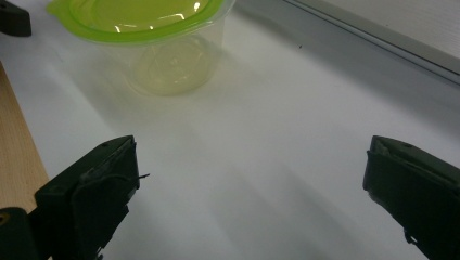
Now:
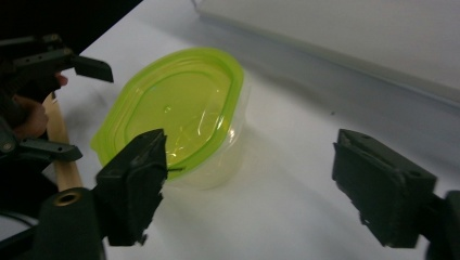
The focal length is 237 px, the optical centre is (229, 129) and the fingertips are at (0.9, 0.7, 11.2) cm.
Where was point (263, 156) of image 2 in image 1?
[233, 73]
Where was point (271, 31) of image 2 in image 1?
out of view
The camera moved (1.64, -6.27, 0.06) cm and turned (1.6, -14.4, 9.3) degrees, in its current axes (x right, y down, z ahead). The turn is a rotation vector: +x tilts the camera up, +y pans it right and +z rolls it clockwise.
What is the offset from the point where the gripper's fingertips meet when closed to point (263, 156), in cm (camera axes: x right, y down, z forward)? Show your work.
In image 1: (233, 73)
Lens distortion: small
With the camera's turn undone = (233, 73) rotated by (-1.6, 14.4, -9.3) degrees = (285, 73)
Shift in y = 73 - 156 = -83 px
Pixels from centre = 73 - 129 = -56 px
Depth = (focal length * move down - pixels from centre * move ahead) / shift = (237 * (-6.27) - (-56) * 0.06) / (-83) = (-1485.99 - (-3.36)) / (-83) = -1482.63 / (-83) = 17.9 cm
Right of the camera = (x - centre x) * depth / focal length = (263 - 229) * 17.9 / 237 = 2.6 cm
Down from the camera = (y - centre y) * depth / focal length = (156 - 129) * 17.9 / 237 = 2.0 cm
From the fingertips = (right, down, depth) - fingertips = (2.6, 2.0, 17.9) - (0.9, 0.7, 11.2) = (1.7, 1.3, 6.7) cm
Between the fingers? no
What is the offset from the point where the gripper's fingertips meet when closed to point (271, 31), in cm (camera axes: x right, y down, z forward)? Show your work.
In image 1: out of view, so can't triangulate
Depth ≈ 22.6 cm
Right of the camera = (x - centre x) * depth / focal length = (271 - 229) * 22.6 / 237 = 4.0 cm
Down from the camera = (y - centre y) * depth / focal length = (31 - 129) * 22.6 / 237 = -9.3 cm
From the fingertips = (right, down, depth) - fingertips = (4.0, -9.3, 22.6) - (0.9, 0.7, 11.2) = (3.1, -10.0, 11.4) cm
Between the fingers? no
